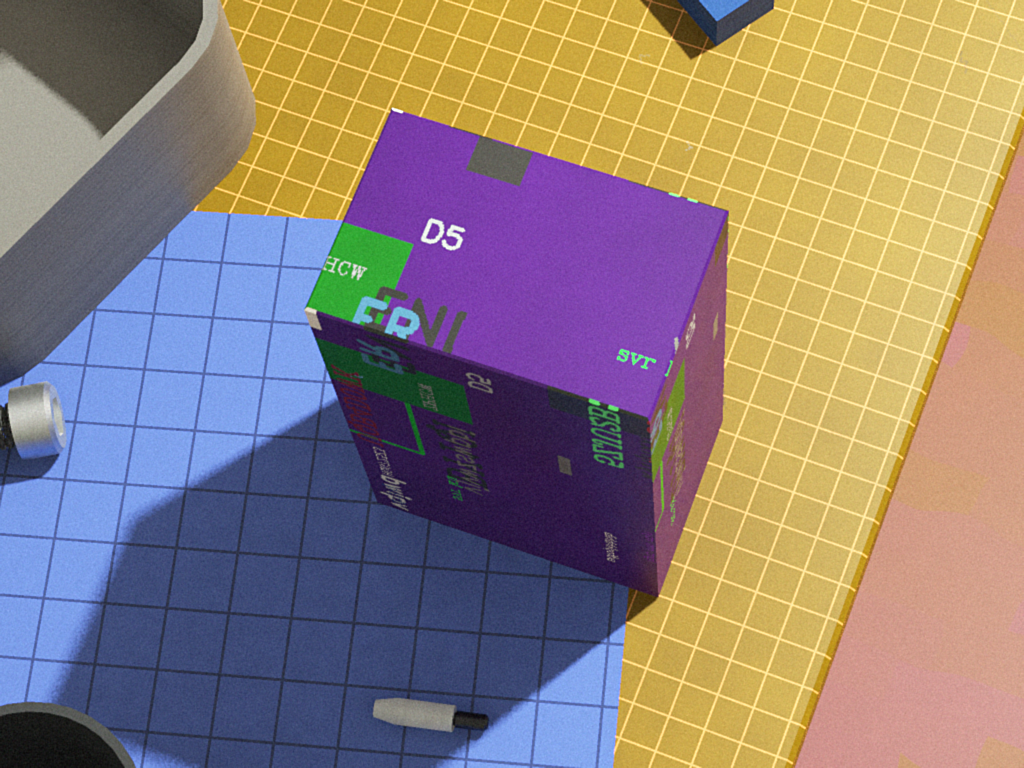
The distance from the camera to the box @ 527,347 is 25 inches.
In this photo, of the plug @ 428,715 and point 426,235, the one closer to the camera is point 426,235.
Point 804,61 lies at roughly 34 inches from the camera.
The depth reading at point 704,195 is 33 inches.
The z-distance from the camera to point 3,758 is 29 inches.
